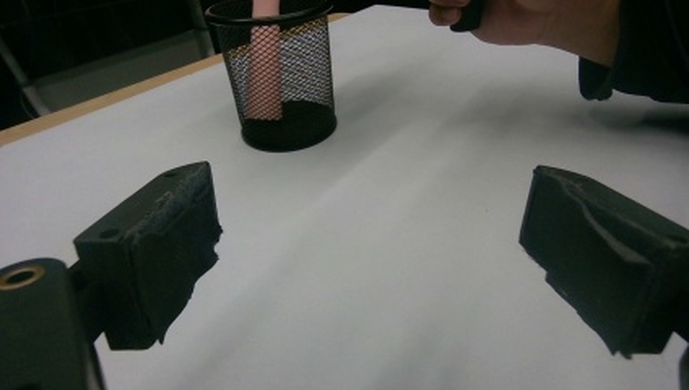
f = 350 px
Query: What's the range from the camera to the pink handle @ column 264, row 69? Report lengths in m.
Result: 0.241 m
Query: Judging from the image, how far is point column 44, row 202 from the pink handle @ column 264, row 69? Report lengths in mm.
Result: 184 mm
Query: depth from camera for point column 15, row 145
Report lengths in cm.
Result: 31.8 cm
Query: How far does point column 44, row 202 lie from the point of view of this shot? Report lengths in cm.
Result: 25.0 cm
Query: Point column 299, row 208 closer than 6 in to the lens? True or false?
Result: false
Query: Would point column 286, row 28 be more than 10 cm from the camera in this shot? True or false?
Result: true
